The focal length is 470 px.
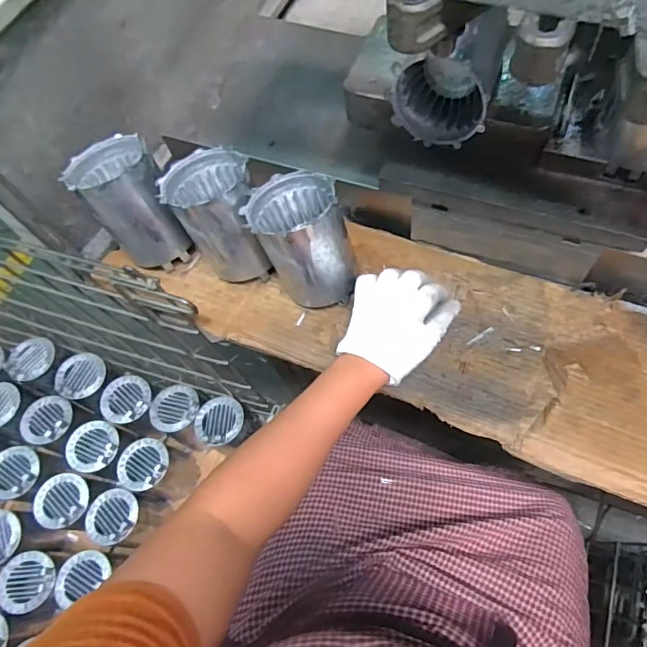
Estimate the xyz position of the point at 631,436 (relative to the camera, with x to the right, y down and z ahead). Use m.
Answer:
(0.311, 0.114, 0.429)

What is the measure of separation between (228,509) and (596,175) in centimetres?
47.8

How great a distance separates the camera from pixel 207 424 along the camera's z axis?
82.3cm

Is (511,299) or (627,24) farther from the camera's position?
(511,299)

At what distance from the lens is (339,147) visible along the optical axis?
0.603 metres

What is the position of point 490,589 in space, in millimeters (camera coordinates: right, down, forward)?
(195, 311, 498)

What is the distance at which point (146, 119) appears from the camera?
2.361 feet

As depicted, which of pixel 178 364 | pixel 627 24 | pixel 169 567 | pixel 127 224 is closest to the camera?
pixel 627 24

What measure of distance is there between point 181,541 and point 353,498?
0.313m

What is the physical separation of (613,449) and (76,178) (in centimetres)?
62.8

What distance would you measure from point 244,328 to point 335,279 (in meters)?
0.125

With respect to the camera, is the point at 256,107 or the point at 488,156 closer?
the point at 488,156

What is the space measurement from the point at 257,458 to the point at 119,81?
0.523 metres

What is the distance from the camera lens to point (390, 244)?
599 millimetres

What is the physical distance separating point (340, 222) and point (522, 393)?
262 mm

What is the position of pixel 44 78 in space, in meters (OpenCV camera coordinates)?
(-0.287, -0.253, 0.577)

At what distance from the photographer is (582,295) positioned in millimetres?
519

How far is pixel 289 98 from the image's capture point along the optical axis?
2.151 ft

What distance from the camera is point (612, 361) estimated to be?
0.474 metres

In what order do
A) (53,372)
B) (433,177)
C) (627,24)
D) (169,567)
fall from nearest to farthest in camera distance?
(627,24)
(169,567)
(433,177)
(53,372)

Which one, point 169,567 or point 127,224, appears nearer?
point 169,567

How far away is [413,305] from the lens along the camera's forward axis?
1.631 feet

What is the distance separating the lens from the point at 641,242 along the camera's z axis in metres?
0.450
